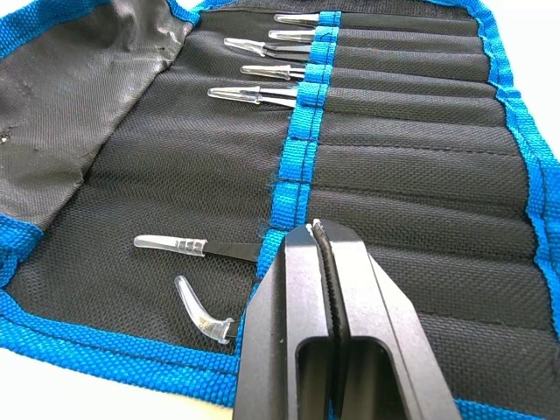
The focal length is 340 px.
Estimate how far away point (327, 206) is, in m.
0.12
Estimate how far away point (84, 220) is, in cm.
13.0
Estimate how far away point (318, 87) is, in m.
0.17
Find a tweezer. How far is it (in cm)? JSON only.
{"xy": [294, 52], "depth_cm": 19.1}
